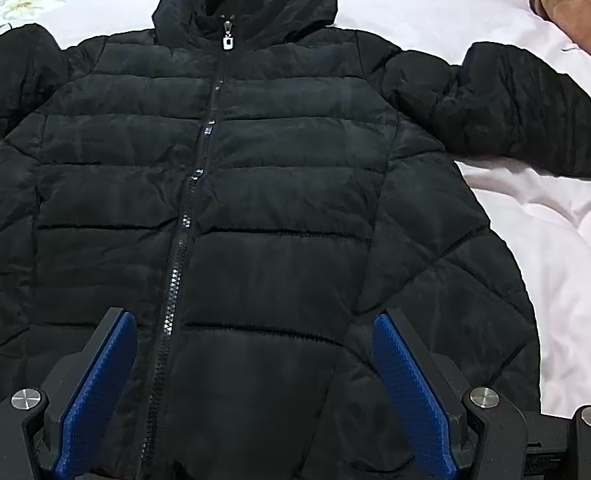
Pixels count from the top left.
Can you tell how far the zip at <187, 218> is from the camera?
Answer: 297 mm
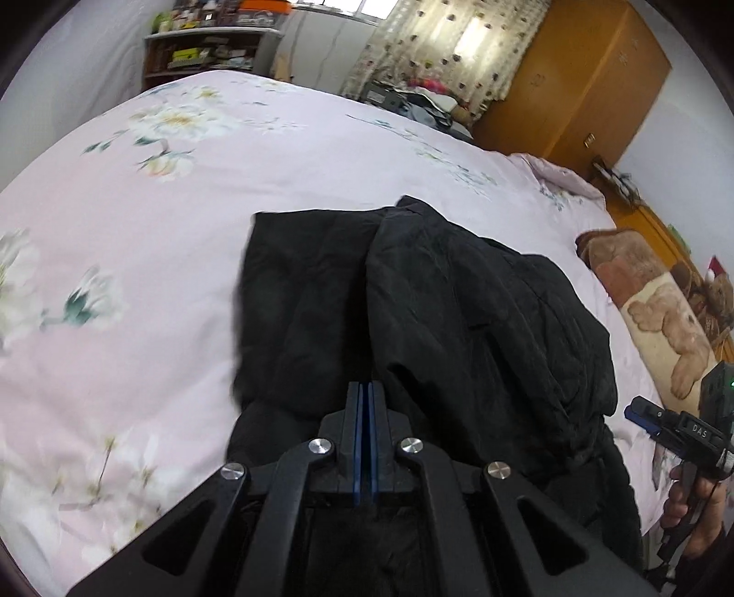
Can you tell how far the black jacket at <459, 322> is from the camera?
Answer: 178 mm
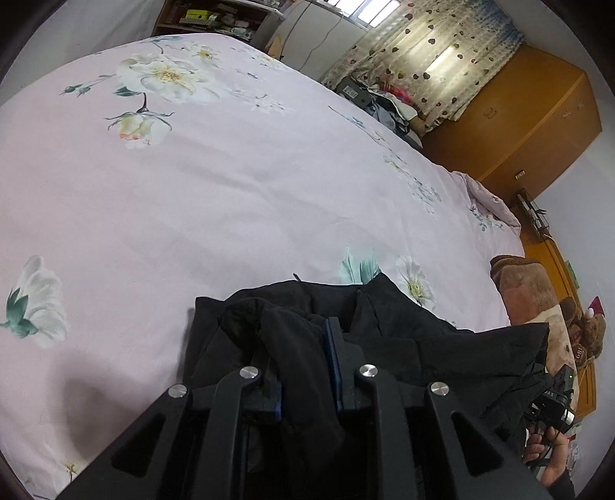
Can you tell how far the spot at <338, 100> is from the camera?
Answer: 699 mm
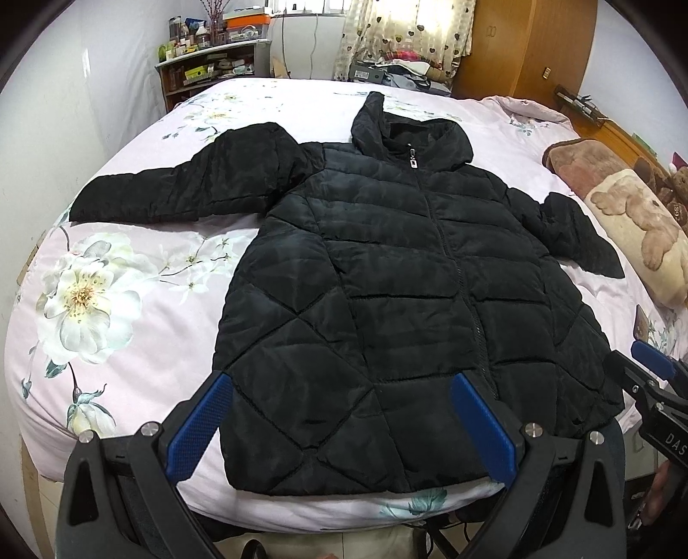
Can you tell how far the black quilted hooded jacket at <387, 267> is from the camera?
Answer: 267 mm
